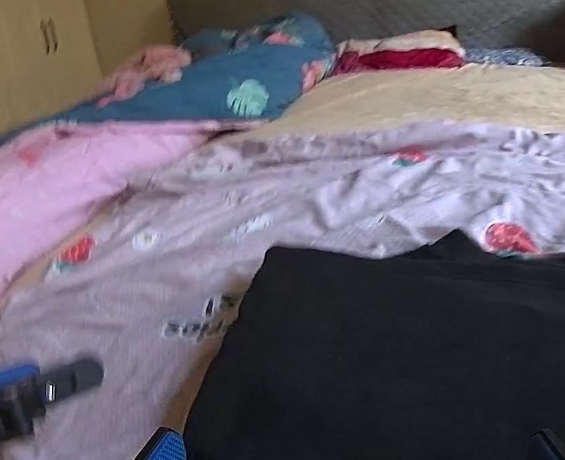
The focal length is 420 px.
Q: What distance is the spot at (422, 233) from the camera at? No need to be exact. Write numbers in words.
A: Three hundred ninety-six millimetres
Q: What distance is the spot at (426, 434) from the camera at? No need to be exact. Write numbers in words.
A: One hundred ninety-nine millimetres
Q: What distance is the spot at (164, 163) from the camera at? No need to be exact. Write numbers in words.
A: Eight hundred sixty-four millimetres
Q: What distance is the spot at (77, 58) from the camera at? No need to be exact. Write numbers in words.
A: Two thousand three hundred eighty-three millimetres
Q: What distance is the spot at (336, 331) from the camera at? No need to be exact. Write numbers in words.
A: Two hundred eighty-two millimetres
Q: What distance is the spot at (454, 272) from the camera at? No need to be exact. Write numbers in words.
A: Three hundred sixteen millimetres
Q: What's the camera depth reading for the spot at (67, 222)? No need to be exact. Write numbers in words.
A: Six hundred eighty-six millimetres
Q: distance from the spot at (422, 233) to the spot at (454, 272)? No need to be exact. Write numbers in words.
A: Eighty-five millimetres
